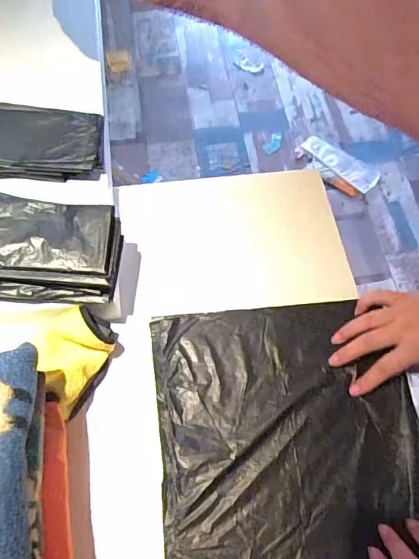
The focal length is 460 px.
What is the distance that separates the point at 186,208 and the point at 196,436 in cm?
34.0

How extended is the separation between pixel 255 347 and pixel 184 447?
0.14 meters

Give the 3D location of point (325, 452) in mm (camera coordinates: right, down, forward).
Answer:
(125, 186, 486)

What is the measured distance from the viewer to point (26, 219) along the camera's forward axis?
0.49m

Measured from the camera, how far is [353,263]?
143.9cm

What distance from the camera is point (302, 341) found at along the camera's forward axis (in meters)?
0.54

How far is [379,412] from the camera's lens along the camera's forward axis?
0.51 metres

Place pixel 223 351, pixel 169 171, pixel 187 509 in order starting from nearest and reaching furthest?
1. pixel 187 509
2. pixel 223 351
3. pixel 169 171

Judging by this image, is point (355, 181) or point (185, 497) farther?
point (355, 181)

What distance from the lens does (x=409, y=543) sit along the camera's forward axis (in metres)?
0.43

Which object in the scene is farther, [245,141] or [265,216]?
[245,141]

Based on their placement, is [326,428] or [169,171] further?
[169,171]

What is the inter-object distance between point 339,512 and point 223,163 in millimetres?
1221

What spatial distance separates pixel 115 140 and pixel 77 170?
3.185 feet

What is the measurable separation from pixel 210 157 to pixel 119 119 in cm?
31.8

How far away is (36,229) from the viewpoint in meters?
0.49

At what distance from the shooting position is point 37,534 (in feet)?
1.16

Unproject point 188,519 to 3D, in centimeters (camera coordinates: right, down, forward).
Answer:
(-2.1, 24.0, 45.0)

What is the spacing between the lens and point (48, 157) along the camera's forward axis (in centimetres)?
55.3

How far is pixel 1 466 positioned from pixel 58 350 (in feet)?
0.58

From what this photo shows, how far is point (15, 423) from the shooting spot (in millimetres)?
345

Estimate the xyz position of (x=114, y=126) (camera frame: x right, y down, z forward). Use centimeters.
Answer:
(-30.4, -48.6, 148.3)

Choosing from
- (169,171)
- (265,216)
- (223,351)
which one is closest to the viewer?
(223,351)
